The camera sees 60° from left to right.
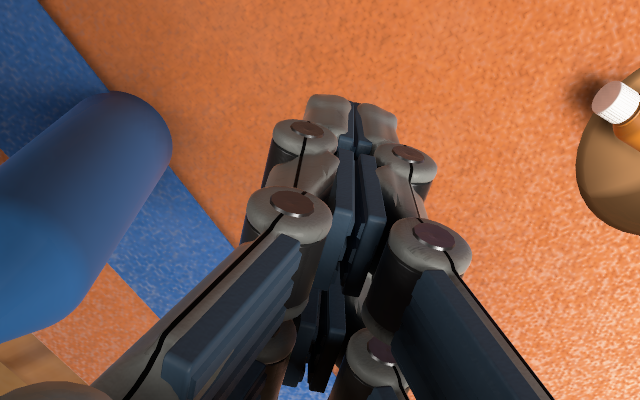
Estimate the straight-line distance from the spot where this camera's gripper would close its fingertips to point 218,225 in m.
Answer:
0.302

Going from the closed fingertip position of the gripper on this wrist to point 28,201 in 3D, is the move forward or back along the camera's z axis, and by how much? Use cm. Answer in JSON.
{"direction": "forward", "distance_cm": 10.5}

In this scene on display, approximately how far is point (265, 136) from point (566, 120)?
0.214m

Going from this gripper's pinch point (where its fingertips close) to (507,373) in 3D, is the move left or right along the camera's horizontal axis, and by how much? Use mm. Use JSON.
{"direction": "right", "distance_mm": 21}

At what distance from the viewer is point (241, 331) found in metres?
0.071

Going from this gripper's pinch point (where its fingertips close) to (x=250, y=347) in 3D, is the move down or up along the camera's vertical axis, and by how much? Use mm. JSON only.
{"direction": "down", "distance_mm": 21}

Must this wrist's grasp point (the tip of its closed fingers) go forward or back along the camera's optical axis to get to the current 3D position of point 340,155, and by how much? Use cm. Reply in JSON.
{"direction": "back", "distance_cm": 3.0}

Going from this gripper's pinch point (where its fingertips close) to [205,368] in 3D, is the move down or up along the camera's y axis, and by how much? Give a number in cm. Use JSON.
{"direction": "down", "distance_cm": 1.9}

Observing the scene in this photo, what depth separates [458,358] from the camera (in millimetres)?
79

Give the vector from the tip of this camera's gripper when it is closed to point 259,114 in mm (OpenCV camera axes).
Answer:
(-46, -62, 243)

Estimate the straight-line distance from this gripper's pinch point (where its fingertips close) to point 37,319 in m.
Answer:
0.176

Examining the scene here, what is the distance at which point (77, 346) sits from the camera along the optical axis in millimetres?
507

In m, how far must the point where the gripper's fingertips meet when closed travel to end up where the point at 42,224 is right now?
0.165

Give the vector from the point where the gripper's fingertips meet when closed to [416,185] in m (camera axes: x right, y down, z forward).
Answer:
(0.018, -0.004, -0.027)

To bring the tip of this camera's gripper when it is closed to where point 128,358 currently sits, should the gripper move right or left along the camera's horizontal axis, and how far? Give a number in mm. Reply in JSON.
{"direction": "left", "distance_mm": 26}

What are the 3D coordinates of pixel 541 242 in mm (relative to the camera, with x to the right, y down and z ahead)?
(176, 34, 437)

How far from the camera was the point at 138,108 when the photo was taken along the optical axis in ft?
1.235

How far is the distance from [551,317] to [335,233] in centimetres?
43.2

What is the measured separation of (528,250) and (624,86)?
5.84 inches

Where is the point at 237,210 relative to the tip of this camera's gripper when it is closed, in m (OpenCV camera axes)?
(-0.068, 0.007, 0.282)
